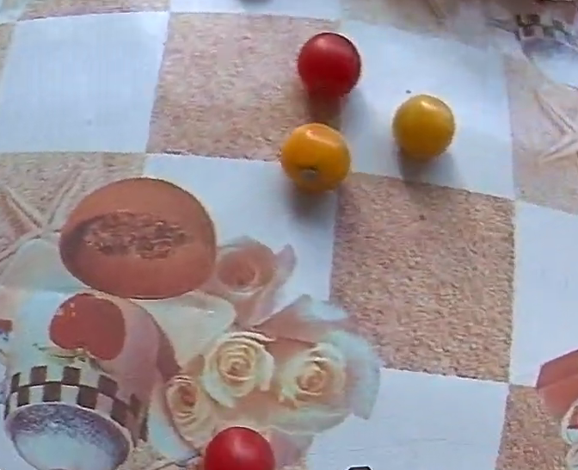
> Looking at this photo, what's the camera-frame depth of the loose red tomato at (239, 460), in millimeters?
The camera is 139 mm from the loose red tomato at (239, 460).
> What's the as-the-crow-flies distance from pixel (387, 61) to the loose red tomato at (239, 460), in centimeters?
15.0 cm
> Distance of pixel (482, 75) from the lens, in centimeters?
19.5 cm.
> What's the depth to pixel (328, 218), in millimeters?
I'd estimate 177 mm.
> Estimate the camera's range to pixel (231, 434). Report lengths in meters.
Somewhere near 0.145 m.
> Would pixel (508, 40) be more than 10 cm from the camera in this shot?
yes
